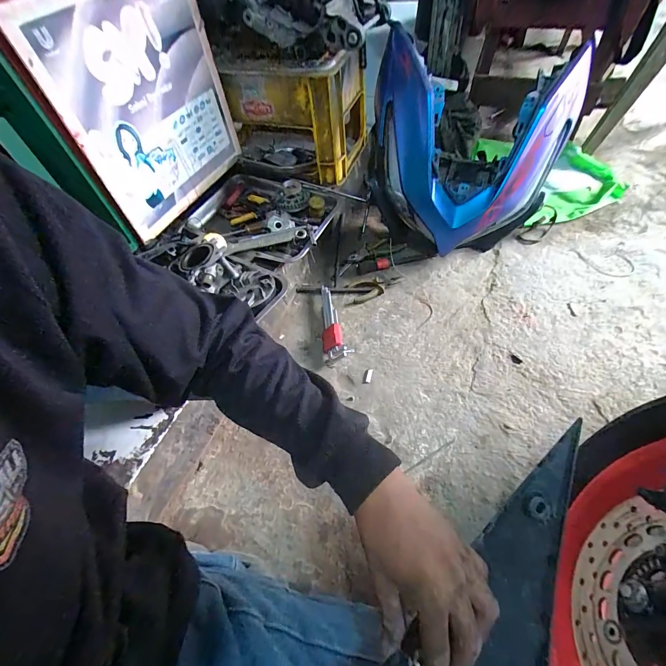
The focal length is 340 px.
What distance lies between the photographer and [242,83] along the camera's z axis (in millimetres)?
825

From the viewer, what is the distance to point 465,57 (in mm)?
1243

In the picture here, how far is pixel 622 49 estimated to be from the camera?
3.080ft

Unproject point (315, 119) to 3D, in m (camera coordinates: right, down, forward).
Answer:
(-0.042, -0.510, 0.824)

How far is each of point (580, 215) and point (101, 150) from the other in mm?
1173

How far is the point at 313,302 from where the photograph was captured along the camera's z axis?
2.796ft

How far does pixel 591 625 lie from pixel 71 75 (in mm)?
986

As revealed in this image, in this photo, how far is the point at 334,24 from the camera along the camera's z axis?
2.152ft

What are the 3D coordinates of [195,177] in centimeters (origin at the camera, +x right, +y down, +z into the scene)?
(-31.9, -36.1, 80.1)

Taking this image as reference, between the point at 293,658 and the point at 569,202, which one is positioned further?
the point at 569,202

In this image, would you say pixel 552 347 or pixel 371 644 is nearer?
pixel 371 644

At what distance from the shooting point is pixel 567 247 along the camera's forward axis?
916mm

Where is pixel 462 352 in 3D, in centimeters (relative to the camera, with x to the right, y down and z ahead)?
(28.5, 4.2, 76.0)

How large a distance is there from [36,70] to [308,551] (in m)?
0.837

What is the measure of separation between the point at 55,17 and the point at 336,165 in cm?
58.1

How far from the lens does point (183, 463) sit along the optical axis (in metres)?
0.626

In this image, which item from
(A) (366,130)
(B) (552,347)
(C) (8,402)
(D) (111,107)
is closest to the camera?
(C) (8,402)

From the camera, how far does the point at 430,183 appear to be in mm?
828

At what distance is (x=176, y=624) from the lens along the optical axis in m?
0.292

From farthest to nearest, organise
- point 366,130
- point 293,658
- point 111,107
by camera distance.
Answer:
1. point 366,130
2. point 111,107
3. point 293,658

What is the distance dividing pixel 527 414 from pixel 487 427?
86 millimetres

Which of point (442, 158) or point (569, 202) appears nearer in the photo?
point (442, 158)

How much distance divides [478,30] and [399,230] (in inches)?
29.05
